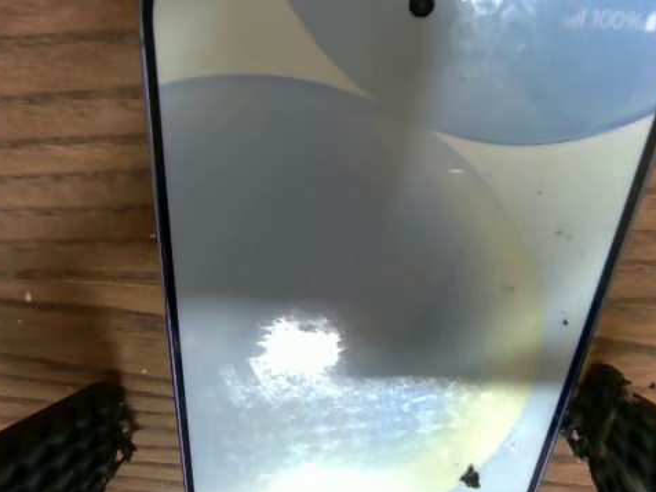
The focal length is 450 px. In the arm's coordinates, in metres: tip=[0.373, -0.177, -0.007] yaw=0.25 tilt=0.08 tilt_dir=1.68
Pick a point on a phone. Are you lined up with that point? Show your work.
Phone: pixel (407, 144)
Going straight down, the gripper lands at: (334, 407)
Gap right in the picture ≈ 0.012 m
Gap up in the picture ≈ 0.056 m
Picture right, in the arm's axes = (cos(yaw), sin(yaw)) = (cos(0.25), sin(0.25)) = (0.969, 0.247)
Picture up, in the arm's axes = (-sin(yaw), cos(yaw)) = (-0.247, 0.969)
Move = gap right * picture right + gap up * picture up = 0.012 * (0.969, 0.247) + 0.056 * (-0.247, 0.969) = (-0.002, 0.057) m
Target = tip + move = (0.373, -0.177) + (-0.002, 0.057) = (0.371, -0.120) m
Length of the move = sqrt((-0.002)^2 + 0.057^2) = 0.057 m
Lined up (within 0.02 m)? 0.057 >= 0.02, so no
